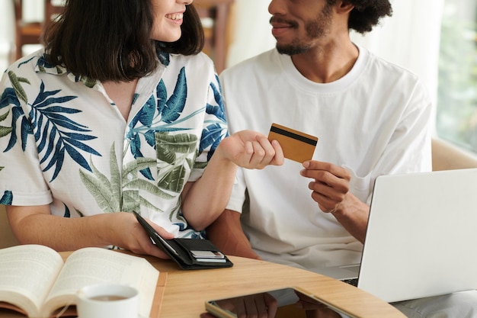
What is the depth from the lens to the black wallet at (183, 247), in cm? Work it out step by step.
Opposite edges: (143, 230), (233, 265)
Real span parallel to the image plane ≈ 17.8 cm
Apparent span = √((233 − 143)² + (265 − 230)²) = 97 px
Focal length ≈ 700 px
Distance from the camera = focal length × real span / apparent span = 700 × 17.8 / 97 = 128.5 cm
